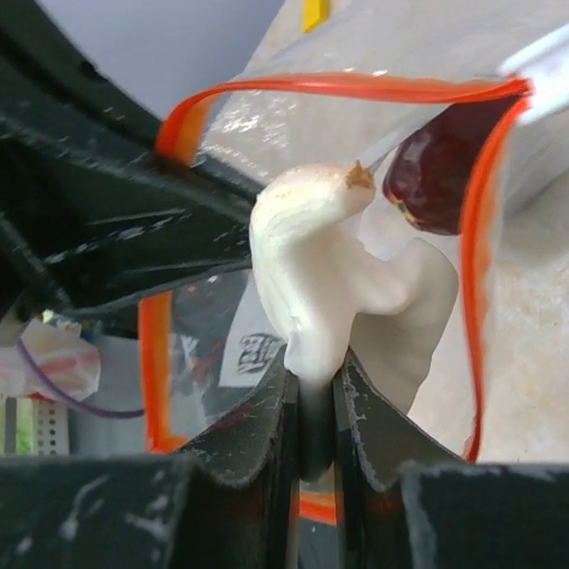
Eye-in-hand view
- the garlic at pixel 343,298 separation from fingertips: 27 mm.
